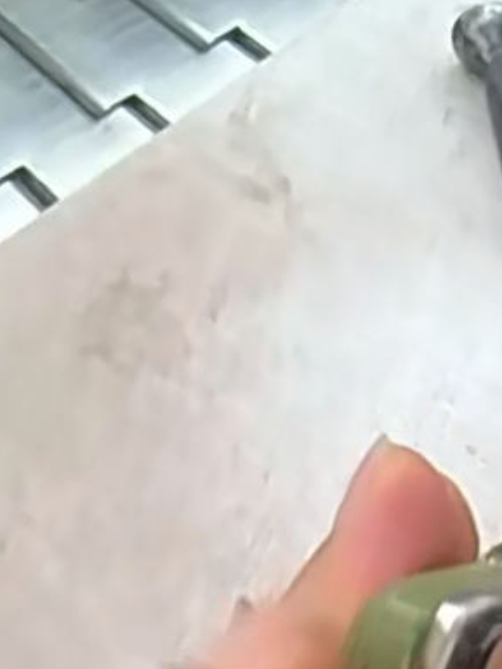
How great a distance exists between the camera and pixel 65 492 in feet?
1.244

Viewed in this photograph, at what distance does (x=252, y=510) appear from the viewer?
37.1cm

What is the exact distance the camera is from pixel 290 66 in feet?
1.551

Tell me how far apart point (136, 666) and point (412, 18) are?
27.6 centimetres

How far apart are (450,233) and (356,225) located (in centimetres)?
3.4

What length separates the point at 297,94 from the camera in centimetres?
46.3

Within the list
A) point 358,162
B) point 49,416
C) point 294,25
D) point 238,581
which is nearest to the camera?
point 238,581

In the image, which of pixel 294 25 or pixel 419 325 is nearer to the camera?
pixel 419 325

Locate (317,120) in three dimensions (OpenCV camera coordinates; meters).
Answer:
(0.026, -0.083, 0.454)

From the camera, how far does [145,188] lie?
446 millimetres

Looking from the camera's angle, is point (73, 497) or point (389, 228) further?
point (389, 228)

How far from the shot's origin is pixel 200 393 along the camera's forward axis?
0.394 meters

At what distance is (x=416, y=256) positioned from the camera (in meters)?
0.417

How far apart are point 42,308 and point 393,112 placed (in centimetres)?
15.3

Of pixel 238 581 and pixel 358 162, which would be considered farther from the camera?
pixel 358 162

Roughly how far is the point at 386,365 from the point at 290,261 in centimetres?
5.6

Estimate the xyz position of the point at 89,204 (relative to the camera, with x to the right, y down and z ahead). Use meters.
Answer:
(-0.061, -0.049, 0.444)

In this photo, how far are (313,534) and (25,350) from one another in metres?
0.119

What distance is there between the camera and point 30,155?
0.536 m

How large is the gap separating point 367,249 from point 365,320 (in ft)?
0.100

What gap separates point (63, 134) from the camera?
541 millimetres

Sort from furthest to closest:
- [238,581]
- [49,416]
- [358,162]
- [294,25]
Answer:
[294,25], [358,162], [49,416], [238,581]

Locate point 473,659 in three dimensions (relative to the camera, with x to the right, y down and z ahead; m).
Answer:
(0.021, 0.031, 0.116)
